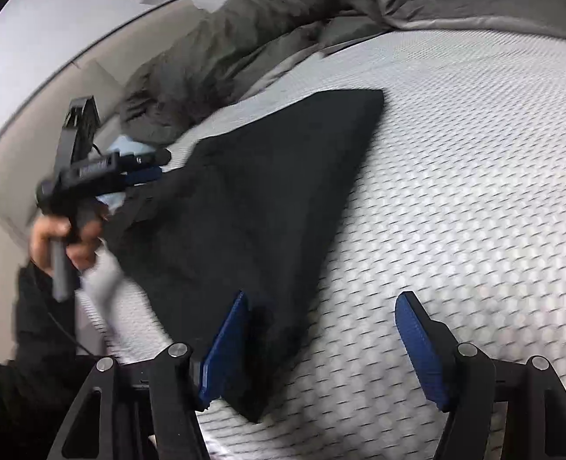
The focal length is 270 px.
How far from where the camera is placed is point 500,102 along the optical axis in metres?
0.192

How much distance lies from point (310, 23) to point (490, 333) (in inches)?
37.01

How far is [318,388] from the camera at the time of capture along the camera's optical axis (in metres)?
0.128

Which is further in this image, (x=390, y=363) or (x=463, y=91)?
(x=463, y=91)

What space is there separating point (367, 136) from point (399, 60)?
279 millimetres

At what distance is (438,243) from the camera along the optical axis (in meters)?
0.150

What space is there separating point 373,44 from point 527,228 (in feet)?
1.984

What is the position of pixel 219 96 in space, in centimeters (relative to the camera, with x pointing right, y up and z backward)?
(-20.4, 40.2, -74.5)

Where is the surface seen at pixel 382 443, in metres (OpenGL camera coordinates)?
(0.043, -0.101, -0.092)

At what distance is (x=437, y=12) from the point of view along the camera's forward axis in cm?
40.1

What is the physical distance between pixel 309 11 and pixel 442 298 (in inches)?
35.78

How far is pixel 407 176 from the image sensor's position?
0.649 feet

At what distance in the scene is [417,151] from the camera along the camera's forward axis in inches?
8.22

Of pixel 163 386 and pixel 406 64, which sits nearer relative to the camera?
pixel 163 386

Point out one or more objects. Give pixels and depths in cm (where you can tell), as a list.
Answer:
- white mattress [484, 198]: 14.7 cm
- black pants [256, 198]
- rumpled olive-grey duvet [291, 22]: 69.1 cm

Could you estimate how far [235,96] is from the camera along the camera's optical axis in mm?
735

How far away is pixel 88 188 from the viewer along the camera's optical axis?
0.900 ft

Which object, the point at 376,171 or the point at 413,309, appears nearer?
the point at 413,309
